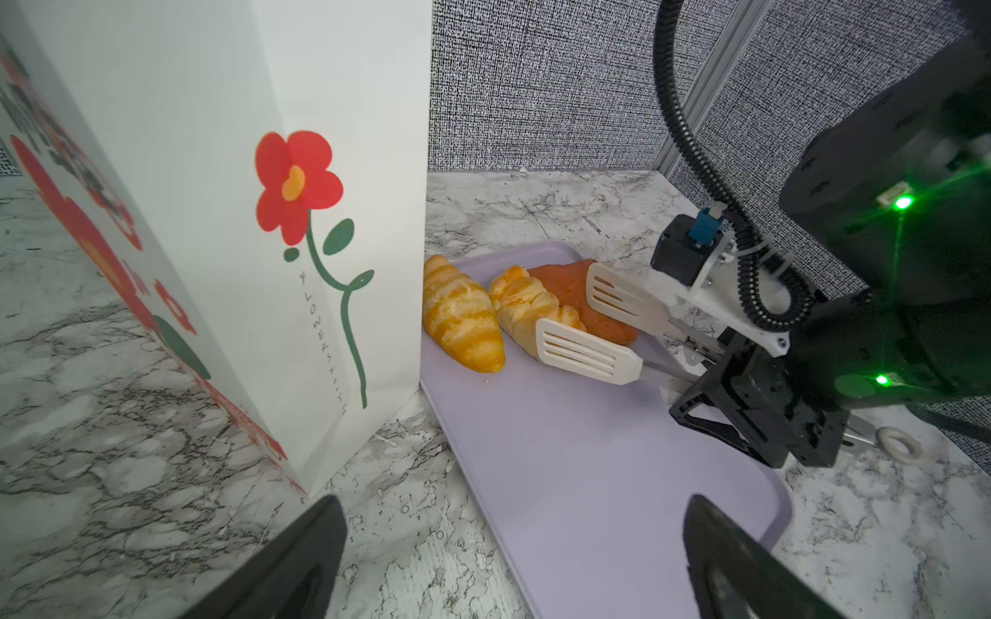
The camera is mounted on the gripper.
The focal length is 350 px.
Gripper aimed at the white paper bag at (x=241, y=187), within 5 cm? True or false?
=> false
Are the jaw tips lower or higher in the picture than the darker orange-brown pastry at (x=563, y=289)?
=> lower
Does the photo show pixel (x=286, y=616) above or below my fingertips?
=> below
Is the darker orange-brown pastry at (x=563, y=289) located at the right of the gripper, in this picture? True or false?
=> true
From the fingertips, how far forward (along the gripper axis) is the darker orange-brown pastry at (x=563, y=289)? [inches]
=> 11.6 in
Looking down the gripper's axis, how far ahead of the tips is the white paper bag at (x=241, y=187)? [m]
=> 0.053 m
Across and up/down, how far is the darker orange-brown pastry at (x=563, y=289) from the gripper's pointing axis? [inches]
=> 2.5 in to the right / 2.3 in down
